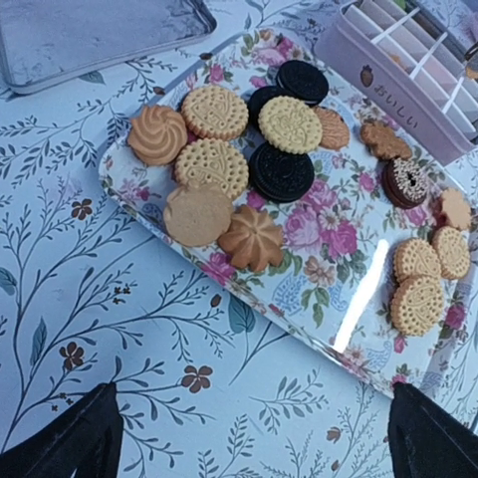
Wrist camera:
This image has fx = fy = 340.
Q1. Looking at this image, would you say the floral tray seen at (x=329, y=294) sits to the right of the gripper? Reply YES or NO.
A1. YES.

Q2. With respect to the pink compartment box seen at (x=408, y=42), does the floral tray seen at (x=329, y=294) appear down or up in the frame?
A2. Down.

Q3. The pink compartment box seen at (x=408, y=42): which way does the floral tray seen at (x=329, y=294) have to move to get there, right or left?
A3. Right.

